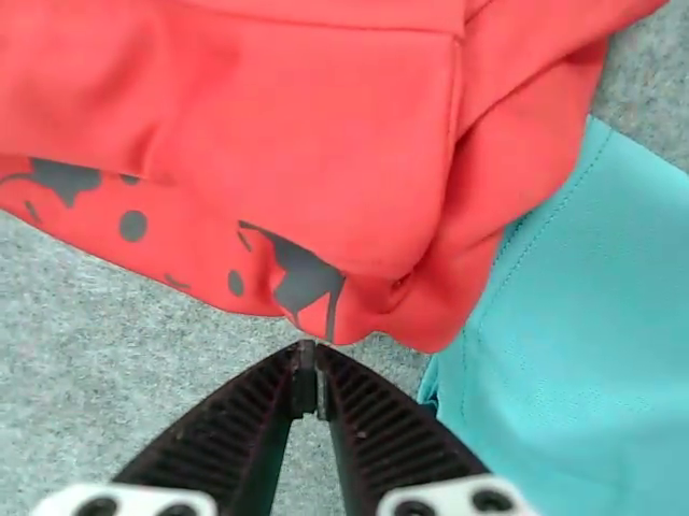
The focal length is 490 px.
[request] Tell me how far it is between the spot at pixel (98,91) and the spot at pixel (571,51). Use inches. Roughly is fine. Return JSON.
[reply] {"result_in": 5}
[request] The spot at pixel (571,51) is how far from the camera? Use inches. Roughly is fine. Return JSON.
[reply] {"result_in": 5}
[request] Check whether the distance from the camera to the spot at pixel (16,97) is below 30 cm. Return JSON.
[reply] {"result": true}
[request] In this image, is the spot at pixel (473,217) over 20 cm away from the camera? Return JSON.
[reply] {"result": false}
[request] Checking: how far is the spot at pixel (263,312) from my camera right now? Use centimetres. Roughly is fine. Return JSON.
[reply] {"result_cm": 16}
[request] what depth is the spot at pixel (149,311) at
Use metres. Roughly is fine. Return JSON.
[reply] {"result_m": 0.18}
